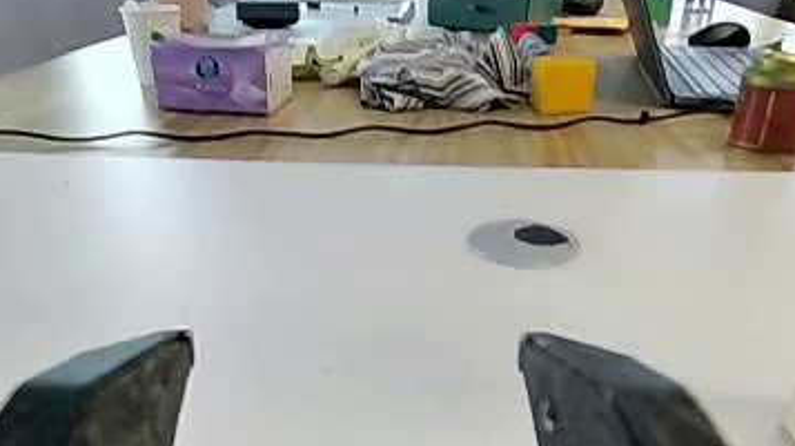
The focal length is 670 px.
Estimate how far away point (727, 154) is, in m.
0.520
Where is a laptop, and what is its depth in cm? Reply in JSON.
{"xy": [686, 76], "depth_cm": 72.1}
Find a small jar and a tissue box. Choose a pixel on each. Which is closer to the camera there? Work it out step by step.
Small jar: pixel (780, 83), depth ≈ 50.1 cm
Tissue box: pixel (237, 76), depth ≈ 67.9 cm
Compare the depths: 50.1 < 67.9
Answer: small jar
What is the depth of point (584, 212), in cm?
39.0
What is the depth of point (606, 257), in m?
0.342
